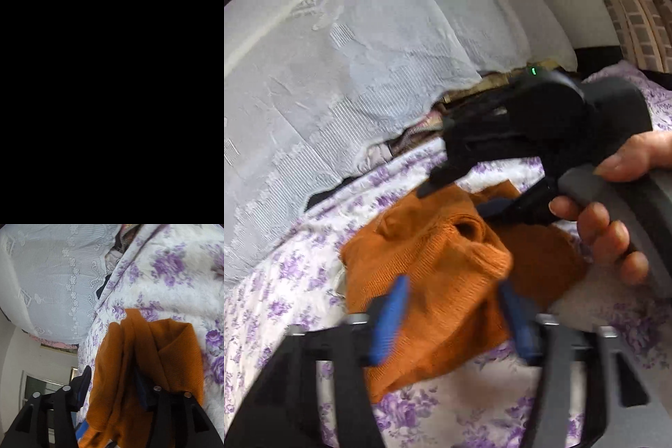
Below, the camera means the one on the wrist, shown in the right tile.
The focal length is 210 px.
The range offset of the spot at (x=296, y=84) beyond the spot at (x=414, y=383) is twenty-four centimetres.
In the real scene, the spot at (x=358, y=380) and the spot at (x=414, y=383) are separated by nine centimetres, point to point.
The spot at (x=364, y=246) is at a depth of nineteen centimetres.
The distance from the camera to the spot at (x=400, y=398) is eleven centimetres.
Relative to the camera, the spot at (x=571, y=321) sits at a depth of eleven centimetres.
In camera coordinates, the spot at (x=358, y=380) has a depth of five centimetres.
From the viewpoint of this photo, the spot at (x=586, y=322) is ten centimetres away.
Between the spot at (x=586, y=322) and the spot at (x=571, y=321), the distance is one centimetre.
